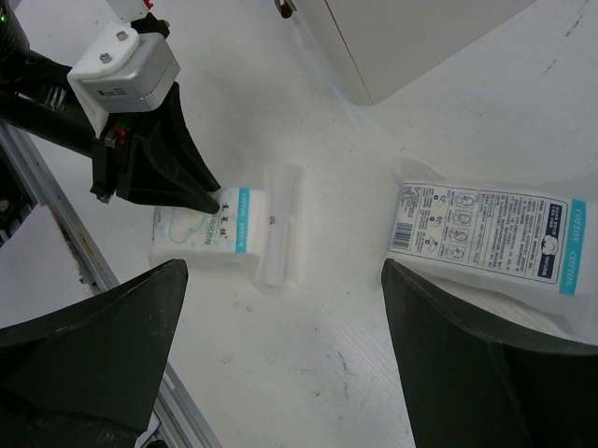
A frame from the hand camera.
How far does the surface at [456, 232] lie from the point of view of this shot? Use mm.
254 mm
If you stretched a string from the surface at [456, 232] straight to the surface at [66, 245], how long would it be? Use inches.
18.9 in
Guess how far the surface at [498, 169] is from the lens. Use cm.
29.1 cm
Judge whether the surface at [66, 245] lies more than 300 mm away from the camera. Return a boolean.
true
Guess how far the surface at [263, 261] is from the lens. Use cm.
34.0 cm
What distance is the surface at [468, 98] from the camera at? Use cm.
31.2 cm
